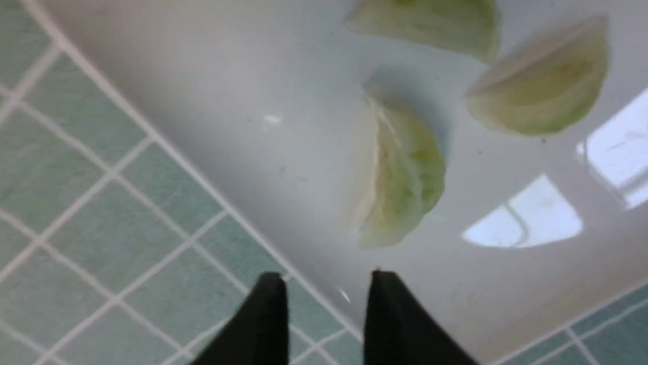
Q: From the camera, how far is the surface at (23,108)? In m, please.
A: 0.159
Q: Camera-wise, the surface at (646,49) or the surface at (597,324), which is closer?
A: surface at (646,49)
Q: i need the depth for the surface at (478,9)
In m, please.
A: 0.146
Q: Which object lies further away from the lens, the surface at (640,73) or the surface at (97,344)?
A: surface at (97,344)
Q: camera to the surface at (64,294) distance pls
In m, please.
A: 0.200
